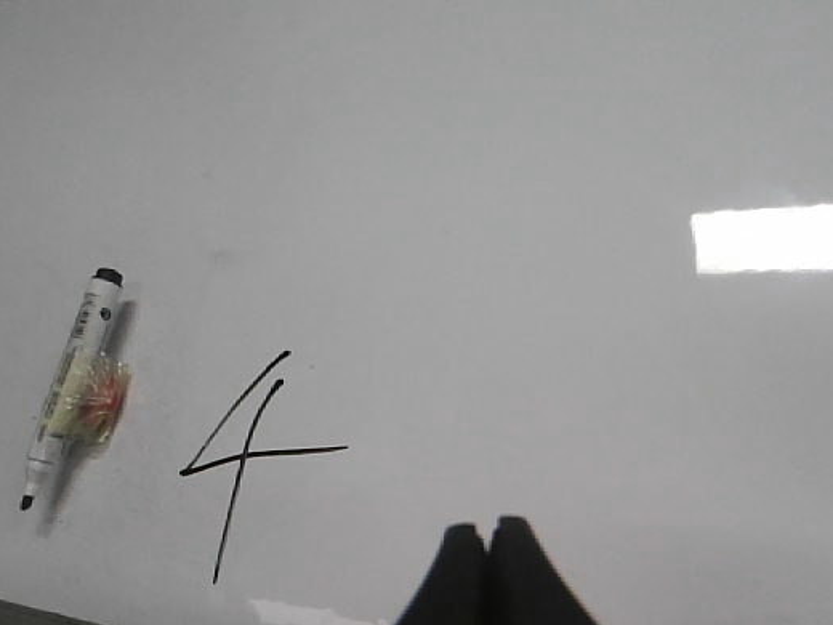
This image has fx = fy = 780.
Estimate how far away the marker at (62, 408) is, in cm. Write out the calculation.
Actual size ≈ 13.2 cm
Endpoints: (28, 508), (110, 269)
Size in the image = √((110 - 28)² + (508 - 269)²) = 253 px
Distance from the camera = focal length · actual size / size in the image = 780 · 13.2 / 253 = 40.7 cm
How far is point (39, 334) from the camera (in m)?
0.485
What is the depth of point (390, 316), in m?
0.375
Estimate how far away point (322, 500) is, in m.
0.354
